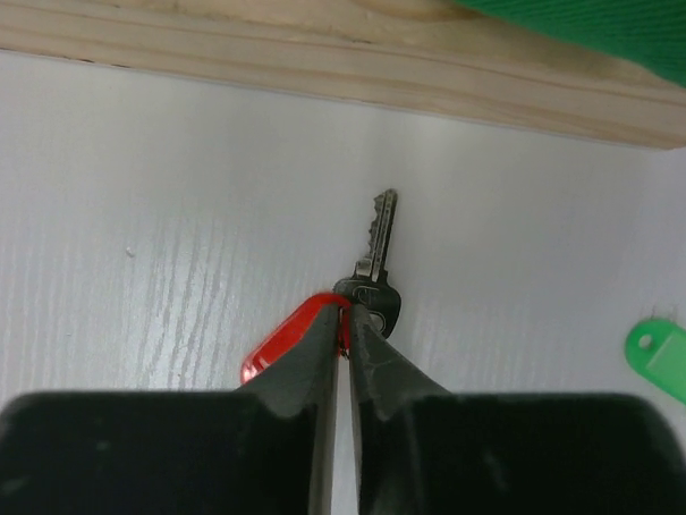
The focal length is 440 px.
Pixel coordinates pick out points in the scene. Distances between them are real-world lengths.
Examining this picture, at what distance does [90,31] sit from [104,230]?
0.065 meters

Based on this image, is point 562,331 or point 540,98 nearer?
point 540,98

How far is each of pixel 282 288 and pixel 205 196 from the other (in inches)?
1.65

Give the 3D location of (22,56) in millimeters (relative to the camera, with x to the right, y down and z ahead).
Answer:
(-109, -68, 152)

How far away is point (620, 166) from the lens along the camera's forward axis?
15.5 cm

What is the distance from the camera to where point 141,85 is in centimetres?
15.3

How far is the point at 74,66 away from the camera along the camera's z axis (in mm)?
152

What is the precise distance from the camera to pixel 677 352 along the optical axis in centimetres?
15.7

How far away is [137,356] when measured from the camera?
0.521 feet

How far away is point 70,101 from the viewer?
0.502 ft

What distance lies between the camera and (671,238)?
0.158m

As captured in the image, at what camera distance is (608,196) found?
0.156 metres

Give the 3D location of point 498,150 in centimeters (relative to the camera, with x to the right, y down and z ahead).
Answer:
(5.5, -3.8, 15.5)

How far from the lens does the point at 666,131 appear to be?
13.2 centimetres

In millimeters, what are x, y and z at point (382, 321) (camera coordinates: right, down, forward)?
(14, 23, 156)

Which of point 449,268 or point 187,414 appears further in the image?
point 449,268

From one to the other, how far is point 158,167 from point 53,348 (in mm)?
75

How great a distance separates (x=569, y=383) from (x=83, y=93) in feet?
0.661

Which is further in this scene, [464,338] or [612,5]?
[464,338]

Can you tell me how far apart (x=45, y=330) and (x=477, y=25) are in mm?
168

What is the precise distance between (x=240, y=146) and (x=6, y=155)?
8.2 centimetres

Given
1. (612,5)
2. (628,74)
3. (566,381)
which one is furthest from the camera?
(566,381)

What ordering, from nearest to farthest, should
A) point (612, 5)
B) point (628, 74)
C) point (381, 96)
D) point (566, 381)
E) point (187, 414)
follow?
point (187, 414)
point (612, 5)
point (628, 74)
point (381, 96)
point (566, 381)
